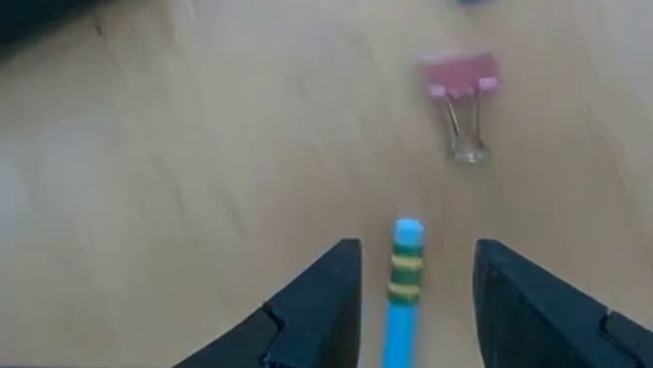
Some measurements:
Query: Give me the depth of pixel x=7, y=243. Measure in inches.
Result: 6.5 inches
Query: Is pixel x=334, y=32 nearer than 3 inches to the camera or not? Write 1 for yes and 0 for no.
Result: 0
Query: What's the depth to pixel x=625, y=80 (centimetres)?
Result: 12.2 centimetres
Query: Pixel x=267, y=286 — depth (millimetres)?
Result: 148 millimetres
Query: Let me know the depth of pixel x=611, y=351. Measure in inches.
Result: 2.4 inches
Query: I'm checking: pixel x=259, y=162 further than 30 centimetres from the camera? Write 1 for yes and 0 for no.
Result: 0
